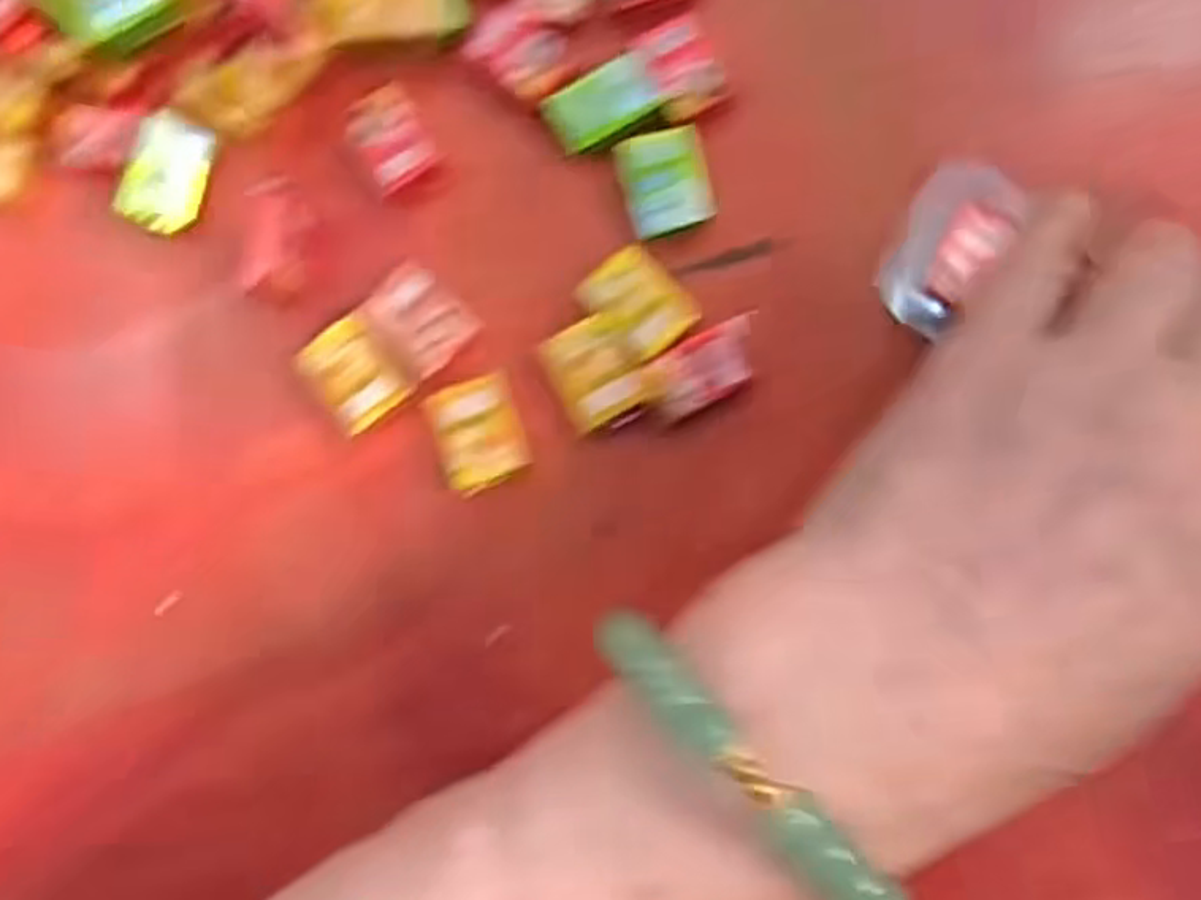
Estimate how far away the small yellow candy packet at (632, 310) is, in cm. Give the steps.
Edges: (600, 264), (677, 341)
True size ≈ 2.7 cm
Apparent size = sqrt((677 - 600)^2 + (341 - 264)^2) = 109 px
Focal length ≈ 1030 px
Distance from the camera = focal length * true size / apparent size = 1030 * 2.7 / 109 = 25.5 cm
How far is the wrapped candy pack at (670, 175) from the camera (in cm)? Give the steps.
Edges: (652, 131), (677, 232)
True size ≈ 2.6 cm
Apparent size = sqrt((677 - 652)^2 + (232 - 131)^2) = 104 px
Distance from the camera = focal length * true size / apparent size = 1030 * 2.6 / 104 = 25.8 cm
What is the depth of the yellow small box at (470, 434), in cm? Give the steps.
Edges: (458, 382), (494, 486)
True size ≈ 2.7 cm
Apparent size = sqrt((494 - 458)^2 + (486 - 382)^2) = 110 px
Distance from the camera = focal length * true size / apparent size = 1030 * 2.7 / 110 = 25.3 cm
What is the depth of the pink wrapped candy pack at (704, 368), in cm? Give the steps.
Edges: (644, 381), (751, 328)
True size ≈ 2.9 cm
Apparent size = sqrt((751 - 644)^2 + (381 - 328)^2) = 119 px
Distance from the camera = focal length * true size / apparent size = 1030 * 2.9 / 119 = 25.1 cm
